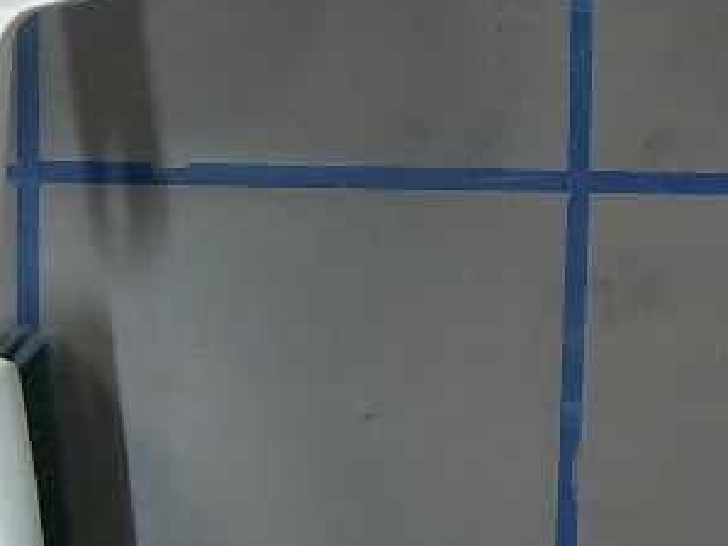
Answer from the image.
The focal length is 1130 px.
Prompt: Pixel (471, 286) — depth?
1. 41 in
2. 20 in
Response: 2

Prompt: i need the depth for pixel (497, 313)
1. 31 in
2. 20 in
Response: 2

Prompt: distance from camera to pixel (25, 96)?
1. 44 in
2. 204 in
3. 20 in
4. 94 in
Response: 3

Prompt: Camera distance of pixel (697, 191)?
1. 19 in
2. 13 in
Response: 1

